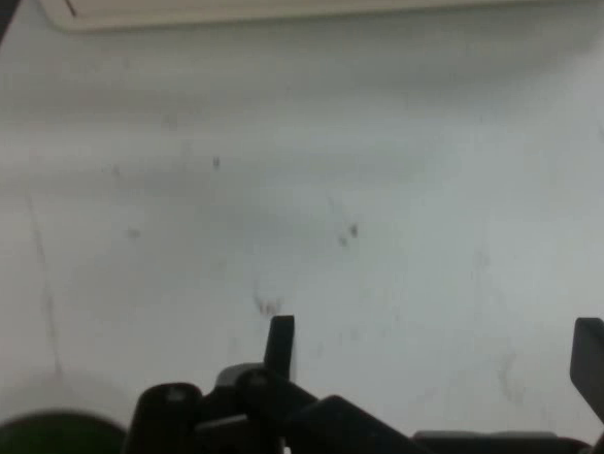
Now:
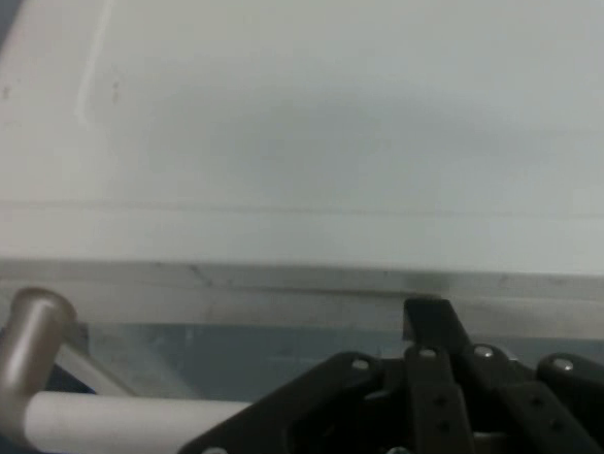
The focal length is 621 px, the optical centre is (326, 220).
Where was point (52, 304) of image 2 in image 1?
out of view
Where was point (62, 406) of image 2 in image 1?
out of view
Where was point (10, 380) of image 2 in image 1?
out of view
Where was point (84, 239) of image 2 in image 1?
out of view
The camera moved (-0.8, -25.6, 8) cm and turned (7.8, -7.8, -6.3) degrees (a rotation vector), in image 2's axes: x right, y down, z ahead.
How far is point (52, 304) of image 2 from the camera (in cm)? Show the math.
In image 1: out of view, so can't triangulate
Depth ≈ 22.6 cm
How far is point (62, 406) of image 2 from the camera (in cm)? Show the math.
In image 1: out of view, so can't triangulate
Depth ≈ 20.0 cm
